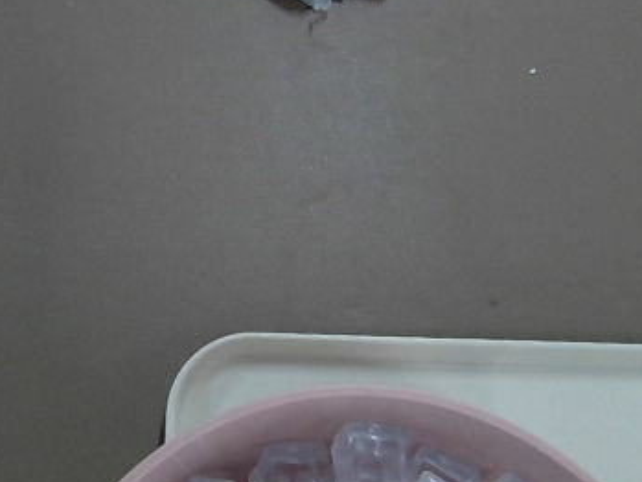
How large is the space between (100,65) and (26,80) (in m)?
0.035

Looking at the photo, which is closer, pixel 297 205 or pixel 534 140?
pixel 297 205

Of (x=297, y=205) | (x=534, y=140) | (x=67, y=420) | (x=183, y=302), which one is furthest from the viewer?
(x=534, y=140)

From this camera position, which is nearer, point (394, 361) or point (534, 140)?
point (394, 361)

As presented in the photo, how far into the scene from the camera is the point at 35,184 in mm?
369

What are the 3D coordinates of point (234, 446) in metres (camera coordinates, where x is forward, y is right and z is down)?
(0.258, -0.027, 0.063)

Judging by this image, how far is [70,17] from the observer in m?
0.404

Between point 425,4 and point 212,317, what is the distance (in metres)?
0.194

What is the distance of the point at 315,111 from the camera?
1.328 ft

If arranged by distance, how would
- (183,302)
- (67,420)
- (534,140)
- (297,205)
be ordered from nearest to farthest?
(67,420), (183,302), (297,205), (534,140)

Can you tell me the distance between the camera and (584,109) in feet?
1.400

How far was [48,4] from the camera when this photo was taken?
405mm

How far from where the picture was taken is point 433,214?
39.4cm

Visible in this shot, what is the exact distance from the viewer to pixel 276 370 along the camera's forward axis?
35.1 cm

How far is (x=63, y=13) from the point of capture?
15.91 inches

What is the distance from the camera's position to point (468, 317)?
1.237 feet

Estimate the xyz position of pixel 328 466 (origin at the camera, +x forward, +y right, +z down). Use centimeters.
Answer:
(27.1, 0.2, 7.2)

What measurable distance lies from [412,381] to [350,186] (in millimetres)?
94

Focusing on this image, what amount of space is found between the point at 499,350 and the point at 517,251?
51 mm

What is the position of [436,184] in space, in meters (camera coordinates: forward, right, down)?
(0.400, 0.052, -0.025)

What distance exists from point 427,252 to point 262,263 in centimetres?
7.4

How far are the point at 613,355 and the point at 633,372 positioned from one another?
0.012m
